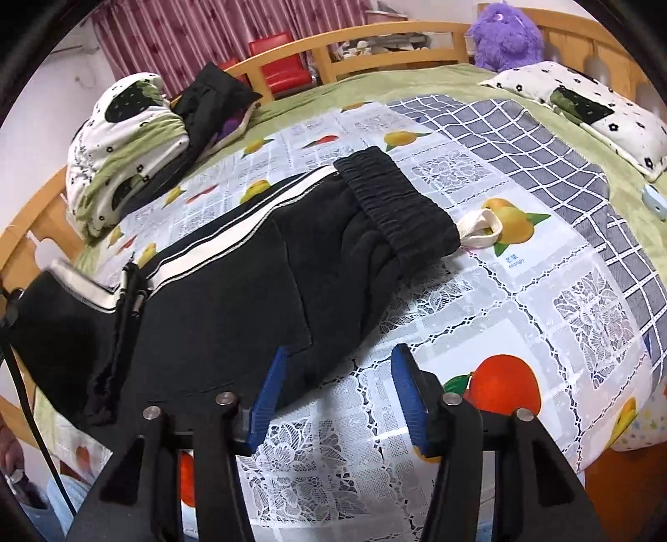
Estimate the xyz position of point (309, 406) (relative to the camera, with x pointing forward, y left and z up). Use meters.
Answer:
(0.162, 0.020, -0.084)

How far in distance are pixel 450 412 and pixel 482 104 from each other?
1.617 ft

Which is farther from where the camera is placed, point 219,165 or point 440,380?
point 219,165

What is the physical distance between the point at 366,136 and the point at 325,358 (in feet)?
1.264

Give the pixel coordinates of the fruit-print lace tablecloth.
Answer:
(492, 333)

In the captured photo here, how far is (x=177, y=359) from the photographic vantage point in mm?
201

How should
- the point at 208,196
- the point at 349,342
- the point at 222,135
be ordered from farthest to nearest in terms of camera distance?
the point at 222,135, the point at 208,196, the point at 349,342

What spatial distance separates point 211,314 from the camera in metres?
0.223

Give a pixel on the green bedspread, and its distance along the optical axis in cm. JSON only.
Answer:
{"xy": [438, 84], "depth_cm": 61.3}

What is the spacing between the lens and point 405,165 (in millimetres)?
305

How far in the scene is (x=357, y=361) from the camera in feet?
0.563

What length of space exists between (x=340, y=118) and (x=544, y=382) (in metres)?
0.563

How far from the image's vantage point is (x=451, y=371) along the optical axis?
0.474 ft

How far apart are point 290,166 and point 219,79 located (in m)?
0.590

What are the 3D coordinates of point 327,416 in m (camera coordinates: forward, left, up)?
(0.154, 0.007, -0.087)

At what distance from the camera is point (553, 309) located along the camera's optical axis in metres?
0.138

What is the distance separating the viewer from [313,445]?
144 millimetres

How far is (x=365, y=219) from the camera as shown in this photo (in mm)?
192

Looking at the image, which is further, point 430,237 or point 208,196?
point 208,196
